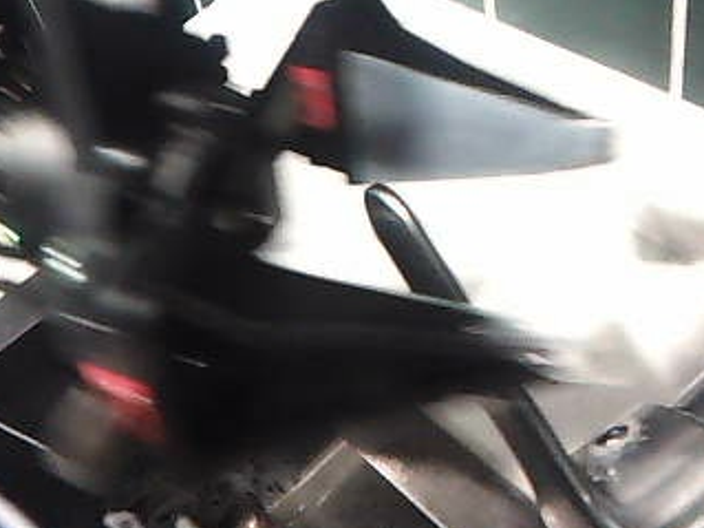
What's the distance from my viewpoint to the surface at x=279, y=427 (centimeters)? -> 22.9 cm
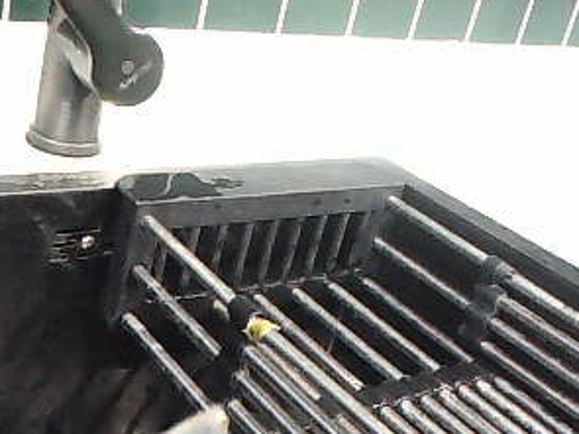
What's the distance from my viewpoint to the surface at x=246, y=397 (centimeters)? -> 42.2 cm
